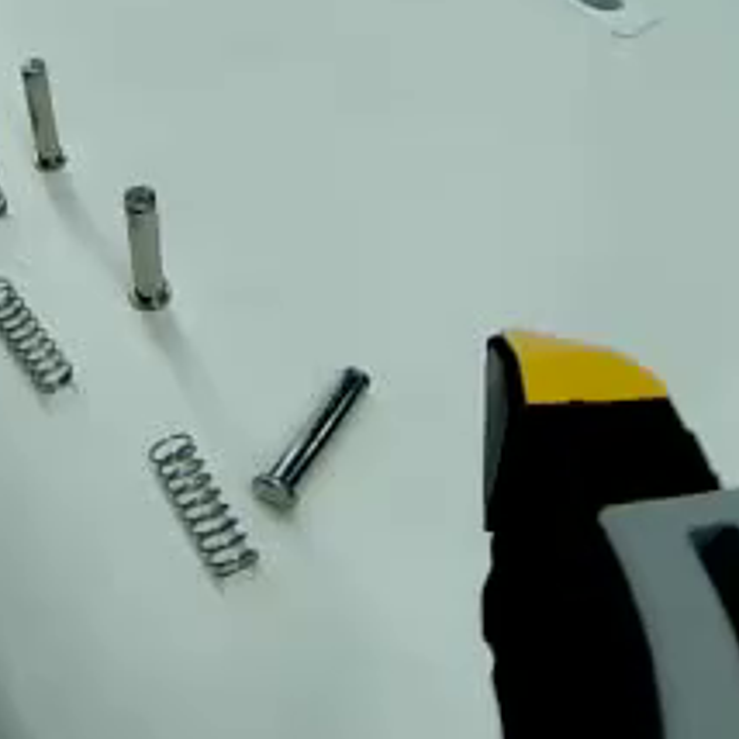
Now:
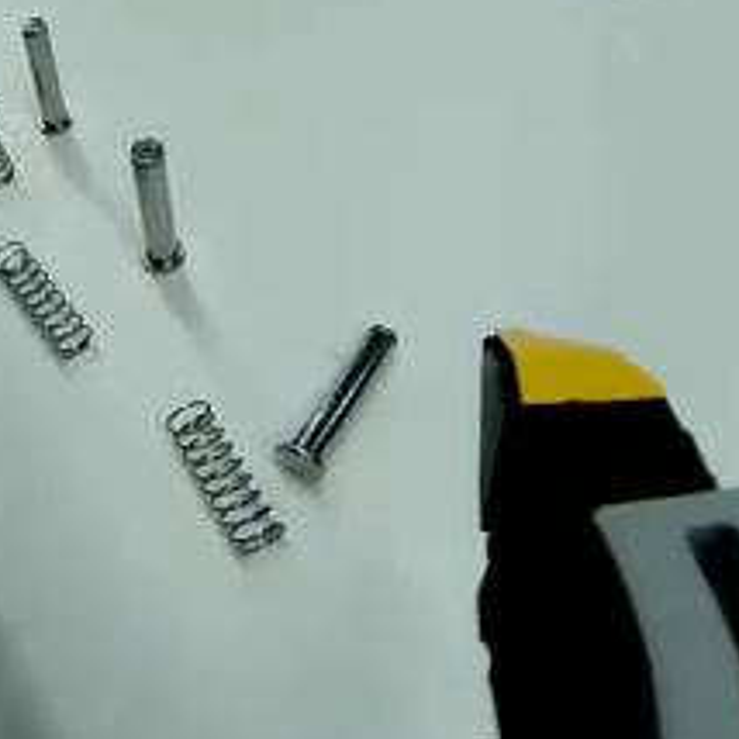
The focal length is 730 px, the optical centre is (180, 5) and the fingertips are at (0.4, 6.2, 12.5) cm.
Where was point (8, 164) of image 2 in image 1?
[1, 198]
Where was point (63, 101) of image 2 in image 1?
[58, 140]
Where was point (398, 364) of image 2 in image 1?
[370, 402]
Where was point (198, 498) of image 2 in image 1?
[178, 525]
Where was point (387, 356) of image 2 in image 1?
[360, 396]
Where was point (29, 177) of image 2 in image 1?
[21, 212]
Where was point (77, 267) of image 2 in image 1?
[63, 304]
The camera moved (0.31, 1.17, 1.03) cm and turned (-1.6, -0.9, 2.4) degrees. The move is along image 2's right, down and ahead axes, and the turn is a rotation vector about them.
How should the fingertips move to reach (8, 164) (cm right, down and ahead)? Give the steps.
In image 1: (1, 198)
Lens distortion: too large to triangulate
Depth ~ 31.1 cm
Right of the camera ~ -7.6 cm
Down from the camera ~ 7.0 cm
Offset = (right, down, depth) - fingertips = (-7.6, 7.0, 31.1) - (0.4, 6.2, 12.5) = (-8.0, 0.8, 18.6) cm
Between the fingers? no
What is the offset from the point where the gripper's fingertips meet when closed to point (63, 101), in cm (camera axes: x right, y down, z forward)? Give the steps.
In image 1: (58, 140)
Lens distortion: too large to triangulate
Depth ~ 33.4 cm
Right of the camera = (x - centre x) * depth / focal length = (63 - 180) * 33.4 / 730 = -5.4 cm
Down from the camera = (y - centre y) * depth / focal length = (101 - 5) * 33.4 / 730 = 4.4 cm
Offset = (right, down, depth) - fingertips = (-5.4, 4.4, 33.4) - (0.4, 6.2, 12.5) = (-5.8, -1.8, 20.9) cm
Between the fingers? no
